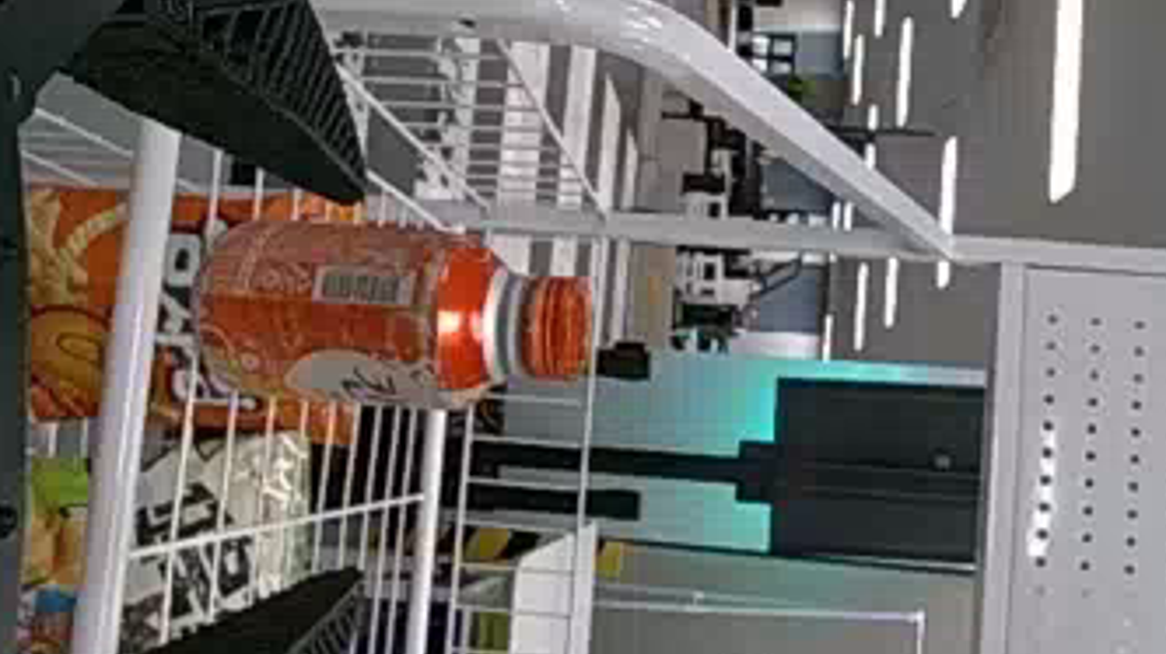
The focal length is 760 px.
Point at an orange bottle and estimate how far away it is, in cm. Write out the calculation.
Pixel: (348, 316)
Opposite edges: (197, 305), (589, 318)
Size in pixels = √((589 − 197)² + (318 − 305)²) = 392 px
Actual size ≈ 13.1 cm
Distance from the camera = focal length × actual size ÷ size in pixels = 760 × 13.1 ÷ 392 = 25.4 cm
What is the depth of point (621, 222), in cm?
47.6
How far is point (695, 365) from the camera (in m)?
2.247
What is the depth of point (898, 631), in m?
1.970
